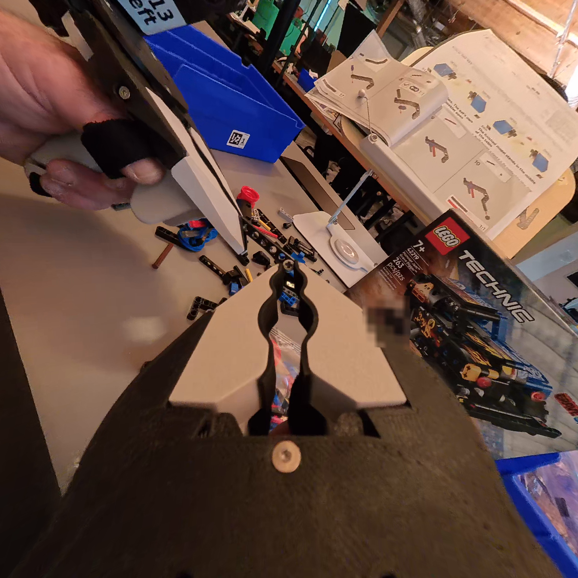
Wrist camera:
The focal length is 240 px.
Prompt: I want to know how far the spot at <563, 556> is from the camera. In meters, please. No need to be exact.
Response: 0.26 meters

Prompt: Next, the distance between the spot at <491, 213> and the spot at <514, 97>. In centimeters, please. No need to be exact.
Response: 22 centimeters

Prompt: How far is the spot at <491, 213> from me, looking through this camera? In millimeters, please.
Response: 353 millimeters

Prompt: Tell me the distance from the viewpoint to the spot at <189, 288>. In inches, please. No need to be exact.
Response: 10 inches

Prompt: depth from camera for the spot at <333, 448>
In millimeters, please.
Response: 51 millimeters

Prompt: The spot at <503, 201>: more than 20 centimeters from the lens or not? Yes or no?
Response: yes

